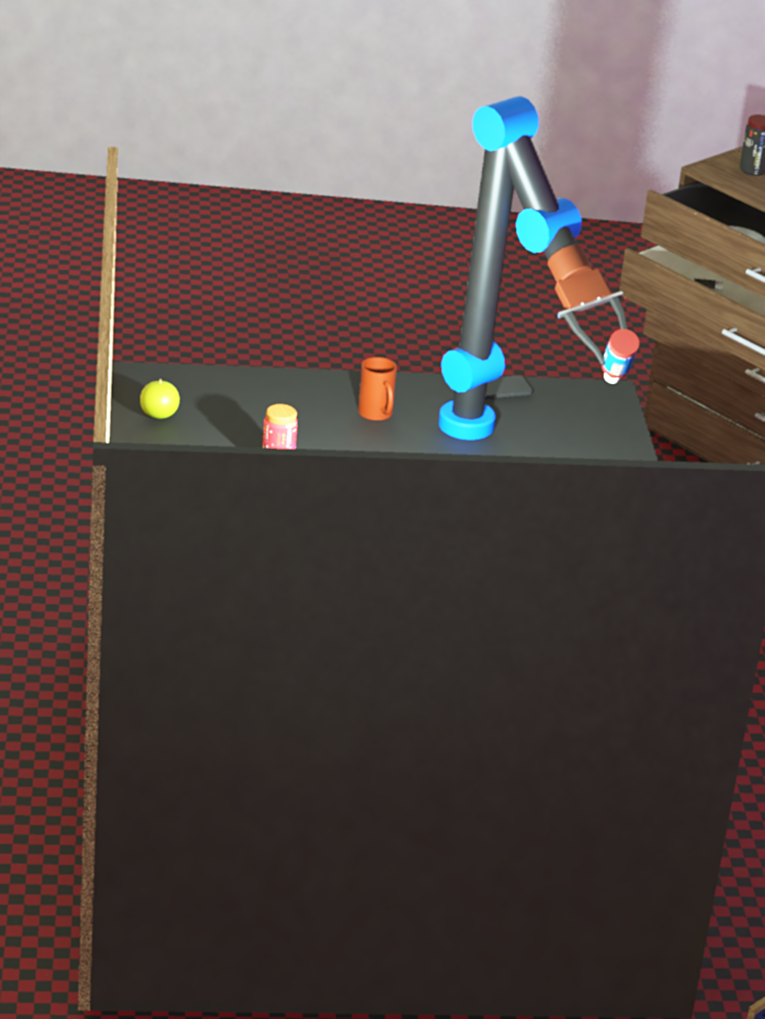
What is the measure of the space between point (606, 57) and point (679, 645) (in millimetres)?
3438

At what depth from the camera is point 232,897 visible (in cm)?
457.5

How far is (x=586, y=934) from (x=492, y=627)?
0.688 m

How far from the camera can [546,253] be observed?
195.53 inches

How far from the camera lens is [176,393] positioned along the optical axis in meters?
5.171

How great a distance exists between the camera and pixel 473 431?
5198 mm

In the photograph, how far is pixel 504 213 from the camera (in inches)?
195.98

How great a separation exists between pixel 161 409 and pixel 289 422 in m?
0.307

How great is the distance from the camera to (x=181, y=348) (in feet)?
22.404

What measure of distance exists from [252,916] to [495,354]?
1.240m

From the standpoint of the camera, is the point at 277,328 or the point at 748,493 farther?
the point at 277,328

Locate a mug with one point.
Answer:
(377,388)

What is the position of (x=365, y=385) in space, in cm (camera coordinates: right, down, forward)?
(-3.4, -24.4, 522.4)

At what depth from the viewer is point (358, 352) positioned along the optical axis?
22.594ft

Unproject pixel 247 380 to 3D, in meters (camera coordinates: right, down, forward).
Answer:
(-0.272, -0.260, 5.347)

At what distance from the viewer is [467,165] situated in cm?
763.9

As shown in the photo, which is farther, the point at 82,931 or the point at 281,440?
the point at 281,440

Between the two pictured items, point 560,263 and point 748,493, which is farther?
point 560,263
